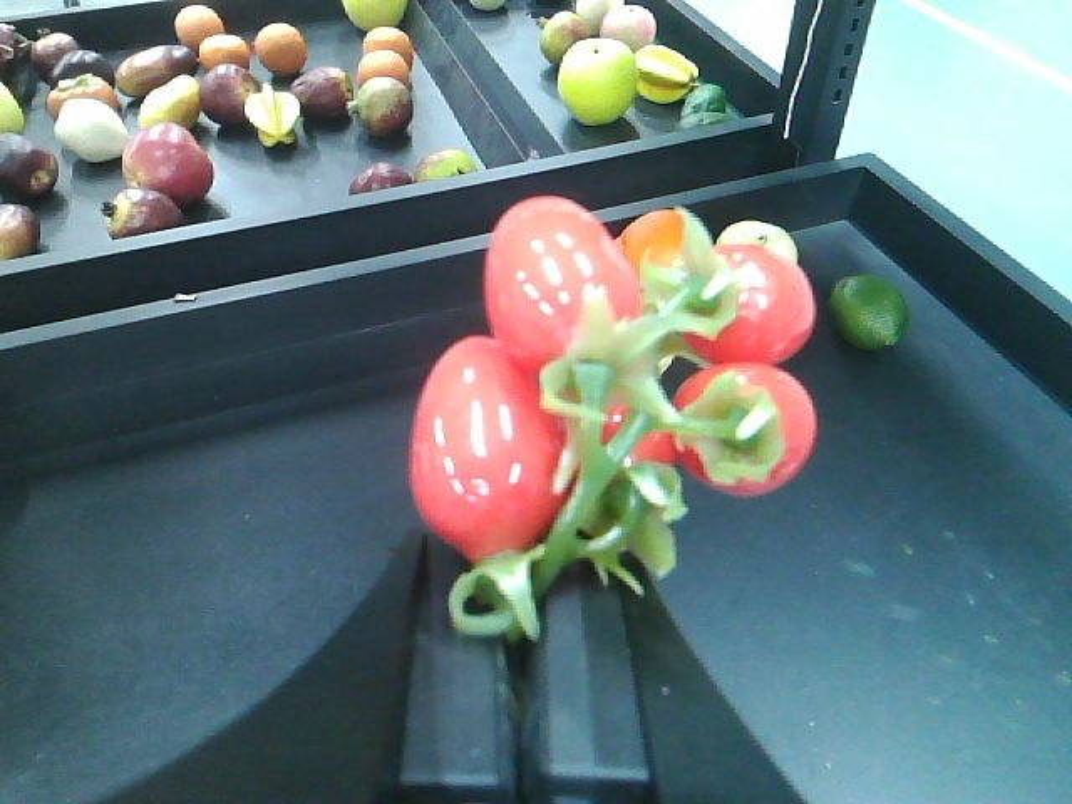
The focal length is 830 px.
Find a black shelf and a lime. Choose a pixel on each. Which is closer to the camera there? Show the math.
Black shelf: at (938, 555), depth ≈ 64.5 cm
Lime: at (870, 309), depth ≈ 78.0 cm
Comparison: 64.5 < 78.0
Closer to the camera: black shelf
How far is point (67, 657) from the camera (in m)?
0.616
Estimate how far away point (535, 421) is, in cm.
10.5
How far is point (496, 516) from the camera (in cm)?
9.9
